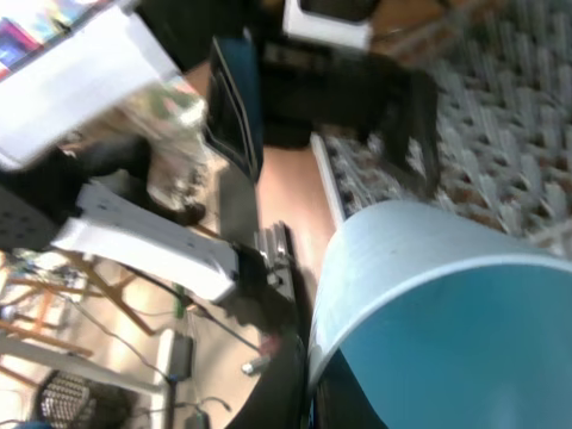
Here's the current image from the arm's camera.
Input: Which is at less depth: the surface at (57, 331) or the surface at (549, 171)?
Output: The surface at (549, 171).
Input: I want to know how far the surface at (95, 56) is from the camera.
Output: Around 28.4 centimeters.
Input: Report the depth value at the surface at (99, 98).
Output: Around 30.6 centimeters.
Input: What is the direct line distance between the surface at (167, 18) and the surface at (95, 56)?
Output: Around 6.2 centimeters.
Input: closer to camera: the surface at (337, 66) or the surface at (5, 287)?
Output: The surface at (337, 66).
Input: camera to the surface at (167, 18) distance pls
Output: Around 26.6 centimeters.
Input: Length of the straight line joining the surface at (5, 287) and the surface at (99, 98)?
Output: Around 138.3 centimeters.
